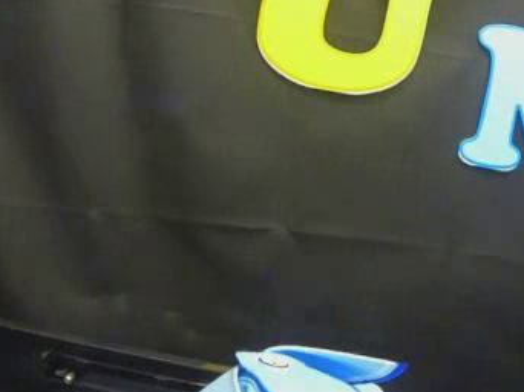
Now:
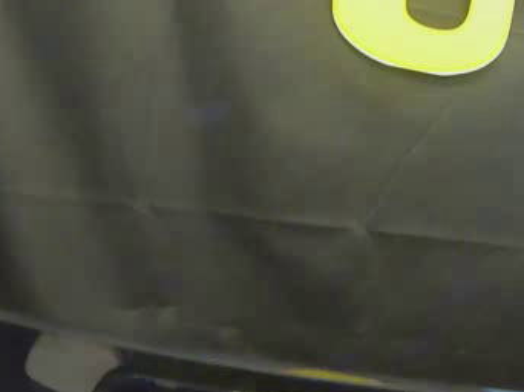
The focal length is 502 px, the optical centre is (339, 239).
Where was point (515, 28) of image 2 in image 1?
[427, 48]
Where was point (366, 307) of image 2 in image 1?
[288, 297]
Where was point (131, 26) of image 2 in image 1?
[82, 60]
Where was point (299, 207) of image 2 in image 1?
[227, 212]
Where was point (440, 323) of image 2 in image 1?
[354, 312]
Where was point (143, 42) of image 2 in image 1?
[92, 73]
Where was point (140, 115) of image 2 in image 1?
[92, 136]
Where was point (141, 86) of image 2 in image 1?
[92, 111]
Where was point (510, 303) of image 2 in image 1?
[418, 296]
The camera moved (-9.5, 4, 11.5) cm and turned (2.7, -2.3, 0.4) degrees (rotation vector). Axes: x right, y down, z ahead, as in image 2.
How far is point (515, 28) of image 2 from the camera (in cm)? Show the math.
Same point in image 1: (427, 48)
Lens distortion: too large to triangulate
Depth ≈ 67.7 cm
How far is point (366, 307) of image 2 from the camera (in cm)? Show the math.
Same point in image 1: (288, 297)
Lens distortion: too large to triangulate
Depth ≈ 75.1 cm
